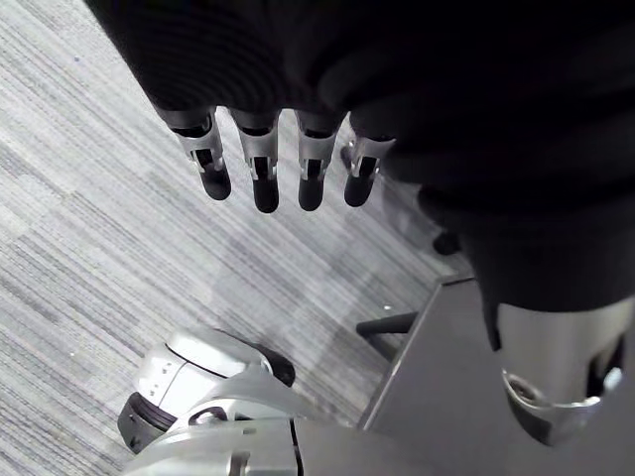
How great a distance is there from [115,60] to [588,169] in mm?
786

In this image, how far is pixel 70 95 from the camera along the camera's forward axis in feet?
1.794

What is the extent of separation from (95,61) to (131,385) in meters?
0.599

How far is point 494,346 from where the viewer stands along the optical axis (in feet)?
0.235

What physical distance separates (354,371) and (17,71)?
84.4 cm

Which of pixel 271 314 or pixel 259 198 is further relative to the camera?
pixel 271 314

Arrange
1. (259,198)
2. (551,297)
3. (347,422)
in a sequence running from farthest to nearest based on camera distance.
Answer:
(347,422) > (259,198) > (551,297)

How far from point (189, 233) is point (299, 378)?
13.87 inches

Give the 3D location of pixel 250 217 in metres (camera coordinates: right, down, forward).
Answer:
(-0.154, -0.061, 0.619)

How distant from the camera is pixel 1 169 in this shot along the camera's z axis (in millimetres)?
493

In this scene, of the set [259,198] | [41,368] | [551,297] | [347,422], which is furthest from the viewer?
[347,422]

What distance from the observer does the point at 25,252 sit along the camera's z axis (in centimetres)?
48.6

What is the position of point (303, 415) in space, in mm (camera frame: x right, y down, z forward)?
(-15, 113, 202)

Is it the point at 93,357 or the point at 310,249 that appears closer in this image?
the point at 93,357

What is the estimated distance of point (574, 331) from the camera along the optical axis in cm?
5.6

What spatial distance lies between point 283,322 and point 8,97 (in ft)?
2.064

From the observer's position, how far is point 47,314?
48.0 cm

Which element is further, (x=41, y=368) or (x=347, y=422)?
(x=347, y=422)

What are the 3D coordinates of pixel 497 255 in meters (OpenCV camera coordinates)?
(0.032, 0.002, 0.055)

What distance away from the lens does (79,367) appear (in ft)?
1.576

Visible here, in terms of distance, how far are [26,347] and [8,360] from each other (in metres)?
0.028

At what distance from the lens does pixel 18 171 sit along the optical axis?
50.1 centimetres

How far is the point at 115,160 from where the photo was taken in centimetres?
55.3
